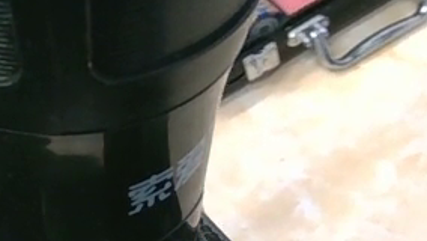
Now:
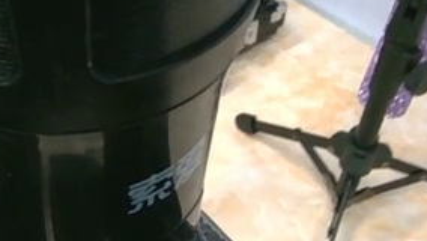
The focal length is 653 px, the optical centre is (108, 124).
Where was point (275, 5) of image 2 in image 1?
out of view
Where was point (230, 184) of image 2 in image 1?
out of view
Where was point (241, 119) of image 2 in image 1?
out of view
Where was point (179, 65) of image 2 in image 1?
on the gripper
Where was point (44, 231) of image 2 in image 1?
on the gripper
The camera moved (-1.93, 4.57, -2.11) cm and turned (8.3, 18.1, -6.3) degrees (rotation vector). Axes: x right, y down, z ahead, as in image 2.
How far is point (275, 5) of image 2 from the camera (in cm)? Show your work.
Same point in image 1: out of view, so can't triangulate
Depth by eye ≈ 62.9 cm
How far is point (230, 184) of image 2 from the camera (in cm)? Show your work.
Same point in image 1: out of view, so can't triangulate
Depth by eye ≈ 51.8 cm
